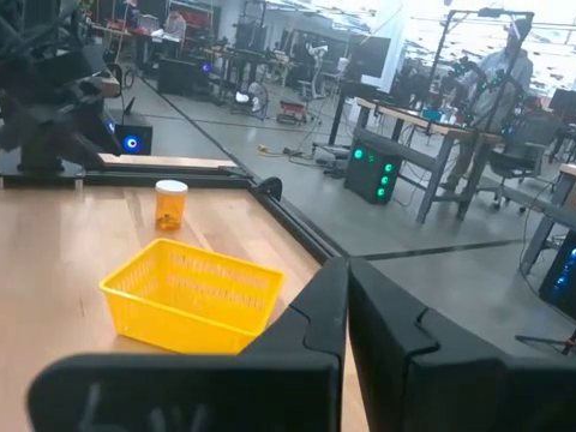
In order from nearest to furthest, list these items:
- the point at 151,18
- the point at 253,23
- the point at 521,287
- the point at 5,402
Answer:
1. the point at 5,402
2. the point at 521,287
3. the point at 151,18
4. the point at 253,23

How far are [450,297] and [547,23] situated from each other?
10.461 feet

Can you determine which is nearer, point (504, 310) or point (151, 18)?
point (504, 310)

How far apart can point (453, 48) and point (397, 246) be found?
1.823 meters

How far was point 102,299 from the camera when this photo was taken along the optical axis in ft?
1.374

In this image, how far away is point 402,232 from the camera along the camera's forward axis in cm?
314.6

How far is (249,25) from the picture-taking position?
14.639 ft

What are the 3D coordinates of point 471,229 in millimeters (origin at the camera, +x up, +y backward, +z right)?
(-127, -3502, 1691)

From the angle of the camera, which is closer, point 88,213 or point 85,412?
point 85,412

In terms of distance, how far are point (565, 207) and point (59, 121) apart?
3247mm

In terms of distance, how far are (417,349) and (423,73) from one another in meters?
3.558

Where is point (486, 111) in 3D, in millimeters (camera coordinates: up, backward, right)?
(890, -3197, 1683)

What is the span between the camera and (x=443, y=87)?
3.168m

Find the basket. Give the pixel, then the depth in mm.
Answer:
(195, 294), 444 mm

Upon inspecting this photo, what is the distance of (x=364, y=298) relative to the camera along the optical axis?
8.1cm

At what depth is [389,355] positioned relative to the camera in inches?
2.64

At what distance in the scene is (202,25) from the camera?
4.377 m

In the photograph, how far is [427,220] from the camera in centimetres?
351.4
